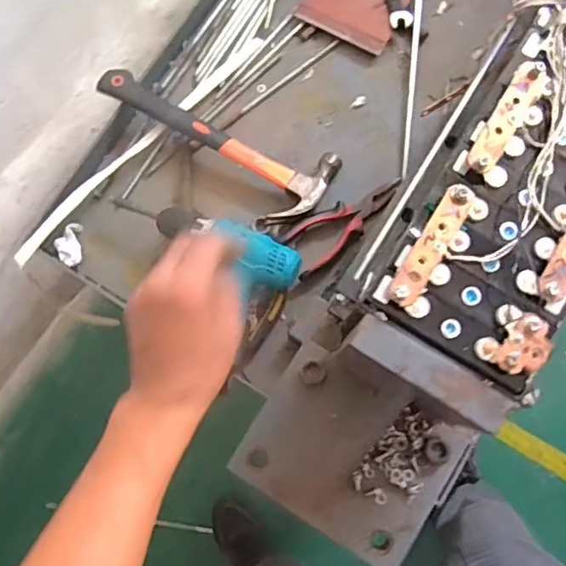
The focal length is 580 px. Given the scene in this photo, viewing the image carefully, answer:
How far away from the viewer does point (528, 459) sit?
1.387m

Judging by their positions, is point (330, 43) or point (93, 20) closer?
point (330, 43)

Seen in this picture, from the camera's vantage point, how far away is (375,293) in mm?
454

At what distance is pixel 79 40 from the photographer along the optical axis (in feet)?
4.097

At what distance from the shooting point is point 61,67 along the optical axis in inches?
49.82

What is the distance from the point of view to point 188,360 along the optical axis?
0.396 m

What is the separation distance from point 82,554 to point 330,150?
588 mm

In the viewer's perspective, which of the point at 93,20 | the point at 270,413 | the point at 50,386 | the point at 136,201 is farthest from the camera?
the point at 50,386

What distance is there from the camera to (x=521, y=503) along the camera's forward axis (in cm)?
138.7

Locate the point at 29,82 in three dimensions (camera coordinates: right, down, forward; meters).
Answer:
(-0.538, -0.426, 1.234)

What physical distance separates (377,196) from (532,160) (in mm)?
306

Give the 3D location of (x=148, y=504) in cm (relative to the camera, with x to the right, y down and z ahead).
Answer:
(-8.6, 14.2, 37.4)

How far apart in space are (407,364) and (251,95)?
50.8 centimetres

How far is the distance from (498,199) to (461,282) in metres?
0.077

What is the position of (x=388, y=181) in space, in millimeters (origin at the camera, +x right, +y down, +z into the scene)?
(138, -134, 763)

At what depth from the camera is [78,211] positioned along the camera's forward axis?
0.773 meters

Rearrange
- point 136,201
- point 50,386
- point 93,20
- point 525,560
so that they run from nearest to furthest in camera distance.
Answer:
1. point 525,560
2. point 136,201
3. point 93,20
4. point 50,386

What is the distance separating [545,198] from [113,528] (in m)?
0.396

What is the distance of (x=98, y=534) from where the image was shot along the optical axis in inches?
13.96

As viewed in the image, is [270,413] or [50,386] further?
[50,386]

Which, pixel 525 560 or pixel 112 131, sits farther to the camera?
pixel 112 131

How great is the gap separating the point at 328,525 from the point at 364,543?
0.041m

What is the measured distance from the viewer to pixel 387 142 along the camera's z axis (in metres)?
0.781
